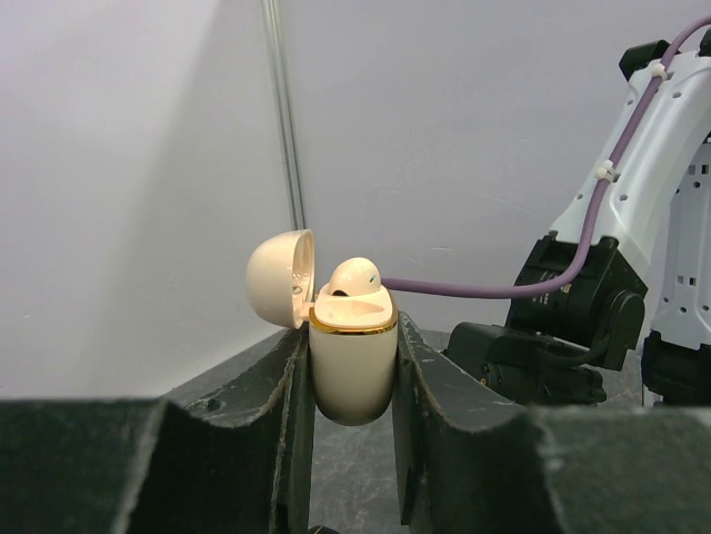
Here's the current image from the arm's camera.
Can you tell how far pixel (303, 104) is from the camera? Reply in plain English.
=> That's 98.4 cm.
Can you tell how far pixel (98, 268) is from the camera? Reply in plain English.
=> That's 68.8 cm.
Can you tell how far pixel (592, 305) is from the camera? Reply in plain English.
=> That's 28.0 cm.
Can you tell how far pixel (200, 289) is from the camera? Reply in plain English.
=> That's 85.3 cm.
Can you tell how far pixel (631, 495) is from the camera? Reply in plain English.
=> That's 3.0 cm.
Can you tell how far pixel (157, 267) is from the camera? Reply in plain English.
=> That's 77.3 cm.
